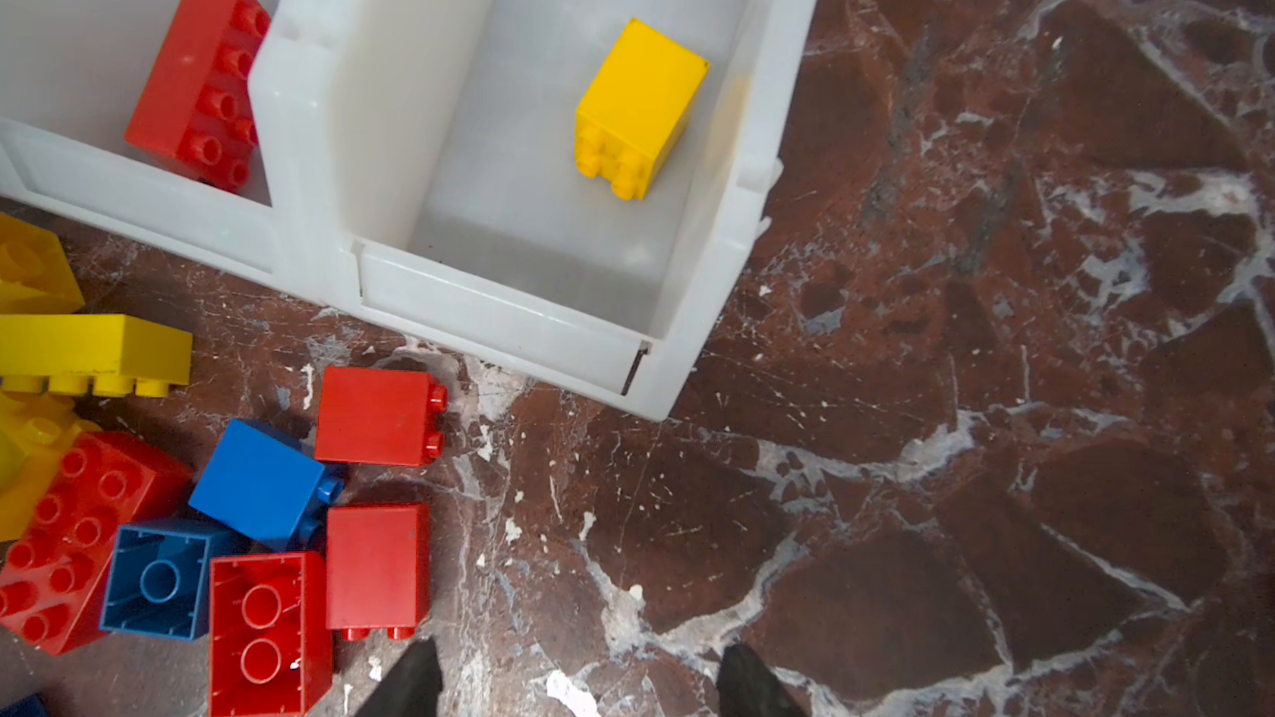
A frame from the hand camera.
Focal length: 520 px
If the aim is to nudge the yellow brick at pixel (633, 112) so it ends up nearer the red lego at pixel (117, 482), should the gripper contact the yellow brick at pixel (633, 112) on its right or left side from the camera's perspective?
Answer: Right.
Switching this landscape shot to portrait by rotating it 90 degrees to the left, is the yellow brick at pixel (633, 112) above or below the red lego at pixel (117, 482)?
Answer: Above.
